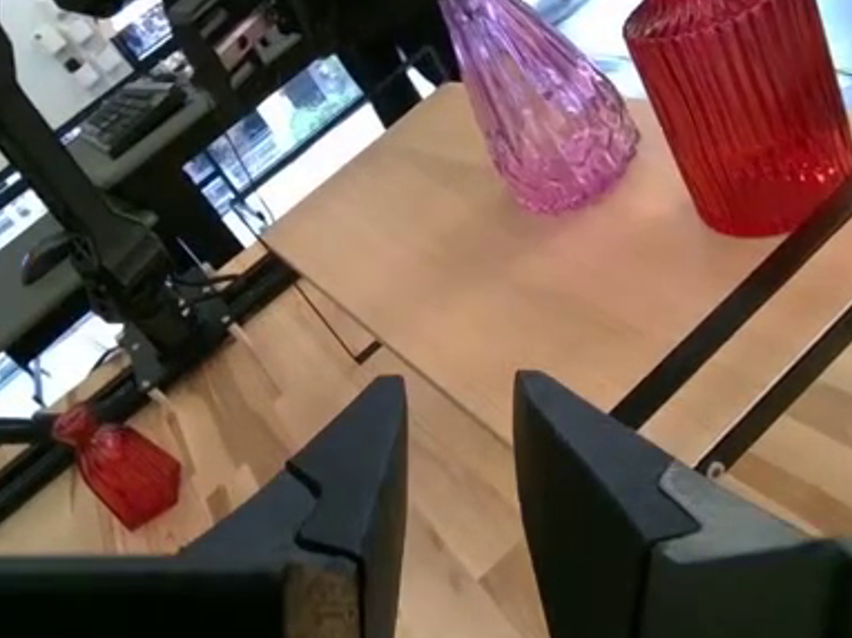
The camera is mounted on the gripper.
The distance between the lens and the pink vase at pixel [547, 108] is 13.1 in.
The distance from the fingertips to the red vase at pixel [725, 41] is 7.0 in.
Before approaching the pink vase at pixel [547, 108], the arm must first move 2.4 in right and 0.5 in up.
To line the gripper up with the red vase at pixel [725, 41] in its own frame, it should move 3.7 in right and 1.8 in up.
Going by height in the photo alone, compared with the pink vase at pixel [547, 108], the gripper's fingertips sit lower.
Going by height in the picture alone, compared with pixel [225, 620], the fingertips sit higher.
